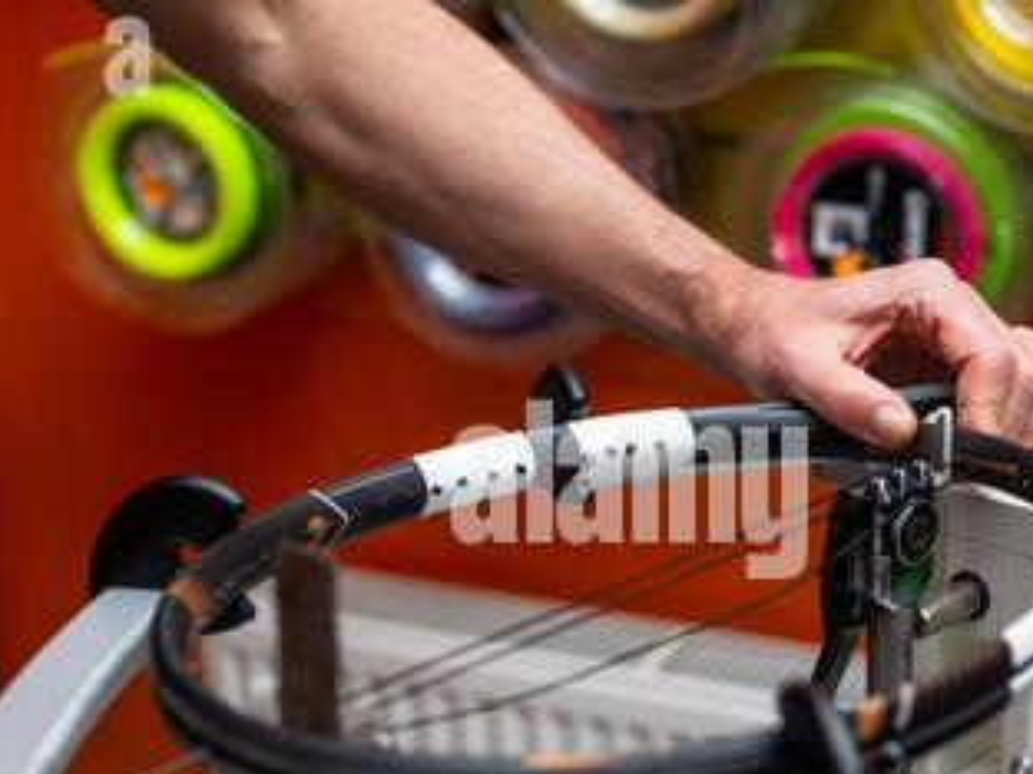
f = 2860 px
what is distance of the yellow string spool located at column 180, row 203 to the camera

roughly 1.40 meters

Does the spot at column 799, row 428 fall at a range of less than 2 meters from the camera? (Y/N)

Y

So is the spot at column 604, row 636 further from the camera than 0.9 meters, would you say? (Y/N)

Y

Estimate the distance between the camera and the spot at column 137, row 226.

roughly 1.41 meters

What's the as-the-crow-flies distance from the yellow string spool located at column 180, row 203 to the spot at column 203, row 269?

roughly 0.03 meters

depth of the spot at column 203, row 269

roughly 1.39 meters

